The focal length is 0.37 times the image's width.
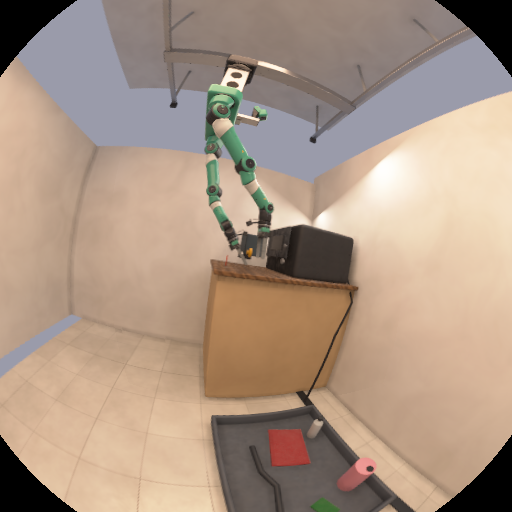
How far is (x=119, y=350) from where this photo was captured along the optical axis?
1.167m

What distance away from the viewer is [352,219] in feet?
4.449

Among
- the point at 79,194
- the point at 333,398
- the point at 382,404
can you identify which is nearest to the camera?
the point at 382,404

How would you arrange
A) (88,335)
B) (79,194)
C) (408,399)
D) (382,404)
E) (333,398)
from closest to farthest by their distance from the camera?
(408,399) → (382,404) → (333,398) → (88,335) → (79,194)

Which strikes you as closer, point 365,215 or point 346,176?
point 365,215

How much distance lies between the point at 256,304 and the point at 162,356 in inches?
41.08

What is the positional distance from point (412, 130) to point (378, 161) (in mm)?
384

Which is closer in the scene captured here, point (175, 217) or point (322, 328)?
point (322, 328)

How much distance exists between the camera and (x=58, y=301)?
1.091m

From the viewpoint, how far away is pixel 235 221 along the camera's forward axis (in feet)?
5.797

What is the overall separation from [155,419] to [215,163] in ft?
5.191

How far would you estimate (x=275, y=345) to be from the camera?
3.543 ft

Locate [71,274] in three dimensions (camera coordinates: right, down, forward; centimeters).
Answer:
(-197.1, 19.8, 131.4)

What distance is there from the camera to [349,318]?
121.9 centimetres

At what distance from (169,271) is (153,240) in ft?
1.079

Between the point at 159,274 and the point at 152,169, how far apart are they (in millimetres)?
1031

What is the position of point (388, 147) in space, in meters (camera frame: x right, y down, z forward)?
(0.964, -0.789, 0.969)

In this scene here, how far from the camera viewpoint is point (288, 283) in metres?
1.046

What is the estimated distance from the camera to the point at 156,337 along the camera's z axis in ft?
5.272

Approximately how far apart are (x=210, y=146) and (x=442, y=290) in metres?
1.564

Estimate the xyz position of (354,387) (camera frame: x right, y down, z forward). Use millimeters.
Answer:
(687, 917, 961)

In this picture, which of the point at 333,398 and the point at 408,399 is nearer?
the point at 408,399

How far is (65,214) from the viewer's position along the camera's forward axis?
111.7 cm
